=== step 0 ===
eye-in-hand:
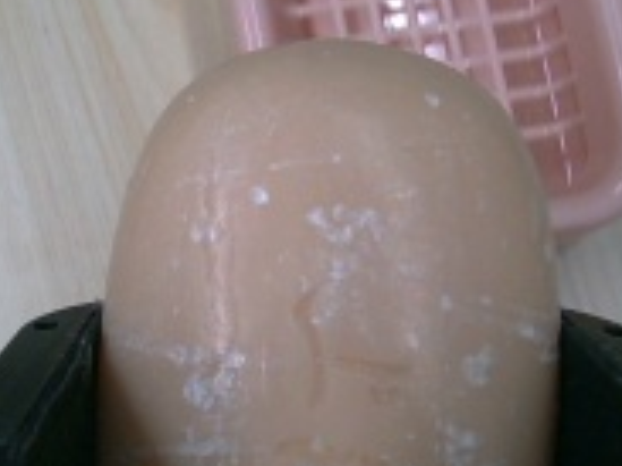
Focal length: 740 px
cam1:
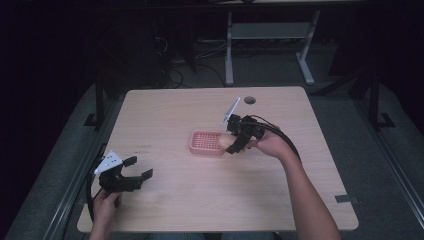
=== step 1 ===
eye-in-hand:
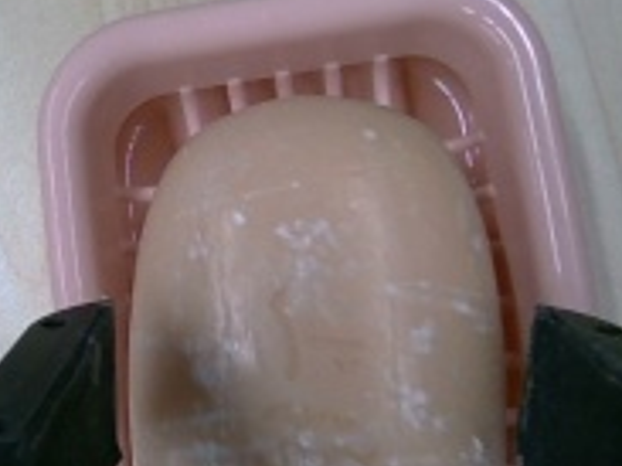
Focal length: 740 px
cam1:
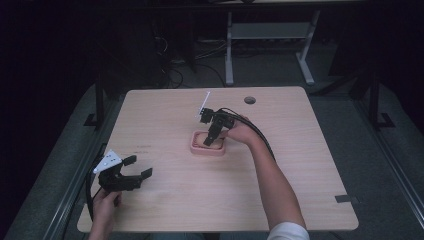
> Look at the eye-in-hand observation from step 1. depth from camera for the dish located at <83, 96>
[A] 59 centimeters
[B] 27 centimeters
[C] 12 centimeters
[C]
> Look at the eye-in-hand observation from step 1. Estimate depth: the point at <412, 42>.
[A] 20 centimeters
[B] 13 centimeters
[B]
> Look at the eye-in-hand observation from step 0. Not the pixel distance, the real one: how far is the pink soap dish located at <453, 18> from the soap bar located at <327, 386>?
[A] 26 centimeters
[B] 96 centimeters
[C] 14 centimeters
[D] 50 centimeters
[C]
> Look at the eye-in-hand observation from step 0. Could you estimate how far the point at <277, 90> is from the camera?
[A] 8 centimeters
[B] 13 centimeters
[A]
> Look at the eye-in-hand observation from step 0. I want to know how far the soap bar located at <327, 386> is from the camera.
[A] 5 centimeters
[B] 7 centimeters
[B]
